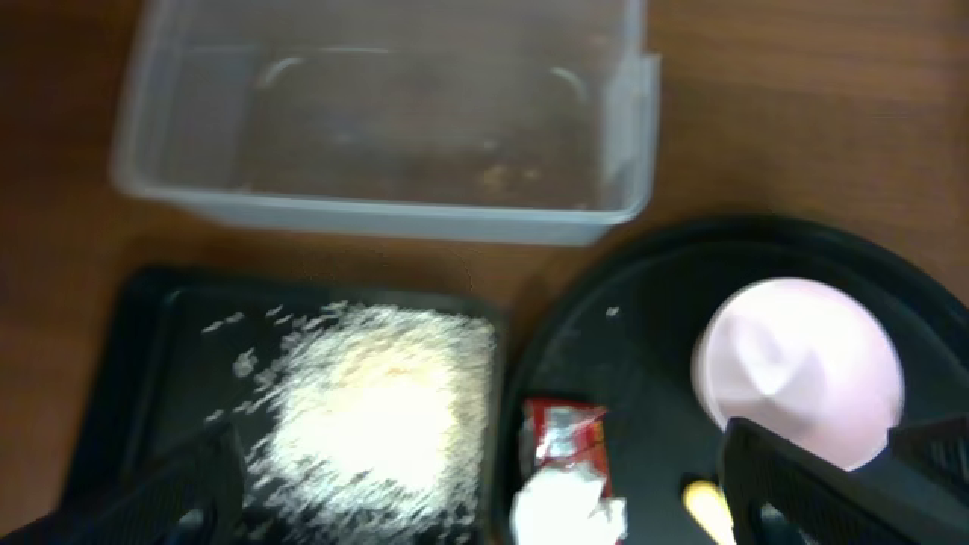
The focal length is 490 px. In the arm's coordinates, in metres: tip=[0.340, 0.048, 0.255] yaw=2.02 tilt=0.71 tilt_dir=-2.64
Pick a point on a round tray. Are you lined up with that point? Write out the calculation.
Round tray: pixel (610, 348)
Spot straight below the gripper: (497, 413)
Error right in the picture ≈ 0.082 m
Error up in the picture ≈ 0.045 m
Picture right, in the arm's axes = (cos(yaw), sin(yaw)) = (cos(2.02), sin(2.02)) = (-0.434, 0.901)
Picture up, in the arm's axes = (-sin(yaw), cos(yaw)) = (-0.901, -0.434)
Move = error right × picture right + error up × picture up = 0.082 × (-0.434, 0.901) + 0.045 × (-0.901, -0.434) = (-0.076, 0.054) m
New position = tip + move = (0.340, 0.048) + (-0.076, 0.054) = (0.264, 0.102) m
Distance to move = √((-0.076)² + 0.054²) = 0.093 m
Lined up (within 0.02 m)? 0.093 ≥ 0.02, so no
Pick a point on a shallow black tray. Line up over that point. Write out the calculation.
Shallow black tray: pixel (167, 379)
Spot straight below the gripper: (497, 413)
Error right in the picture ≈ -0.245 m
Error up in the picture ≈ 0.019 m
Picture right, in the arm's axes = (cos(yaw), sin(yaw)) = (cos(2.02), sin(2.02)) = (-0.434, 0.901)
Picture up, in the arm's axes = (-sin(yaw), cos(yaw)) = (-0.901, -0.434)
Move = error right × picture right + error up × picture up = -0.245 × (-0.434, 0.901) + 0.019 × (-0.901, -0.434) = (0.089, -0.229) m
New position = tip + move = (0.340, 0.048) + (0.089, -0.229) = (0.429, -0.181) m
Distance to move = √(0.089² + (-0.229)²) = 0.246 m
Lined up to begin with (within 0.02 m)? 0.246 ≥ 0.02, so no
